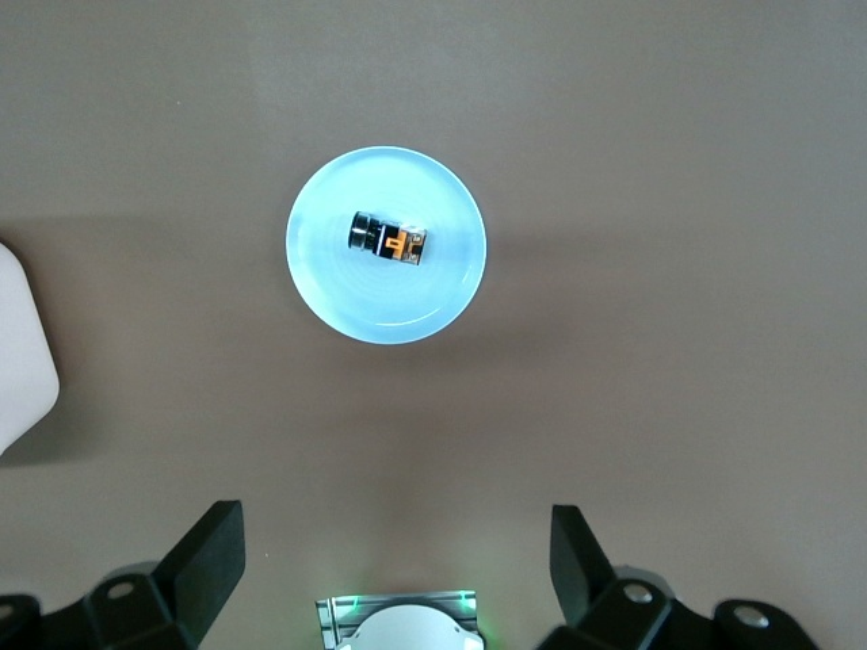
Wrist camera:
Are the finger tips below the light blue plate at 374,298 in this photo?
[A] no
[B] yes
B
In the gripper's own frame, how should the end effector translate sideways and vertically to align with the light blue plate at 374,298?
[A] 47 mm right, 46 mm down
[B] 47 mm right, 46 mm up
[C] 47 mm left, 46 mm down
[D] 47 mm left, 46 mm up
D
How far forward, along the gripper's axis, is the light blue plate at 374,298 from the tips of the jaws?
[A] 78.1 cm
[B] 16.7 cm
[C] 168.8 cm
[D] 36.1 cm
D
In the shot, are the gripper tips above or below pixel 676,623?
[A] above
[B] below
A
